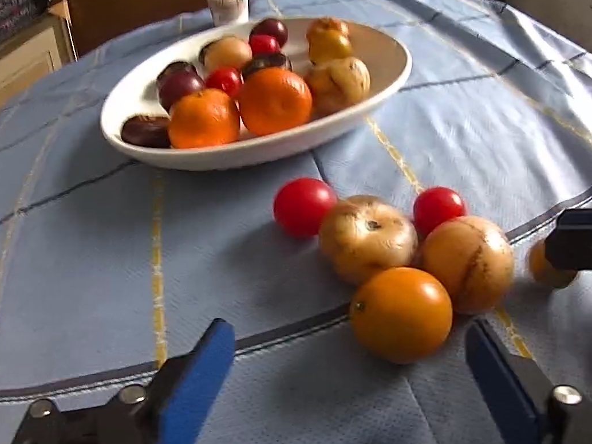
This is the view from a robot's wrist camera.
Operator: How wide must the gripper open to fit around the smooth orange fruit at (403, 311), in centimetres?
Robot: 3.6 cm
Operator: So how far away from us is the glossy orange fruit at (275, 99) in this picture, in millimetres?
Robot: 195 mm
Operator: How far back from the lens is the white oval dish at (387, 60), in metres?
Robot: 0.270 m
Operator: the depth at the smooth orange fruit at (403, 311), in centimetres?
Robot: 12.0 cm
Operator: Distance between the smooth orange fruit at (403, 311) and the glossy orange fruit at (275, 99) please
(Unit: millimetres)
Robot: 144 mm
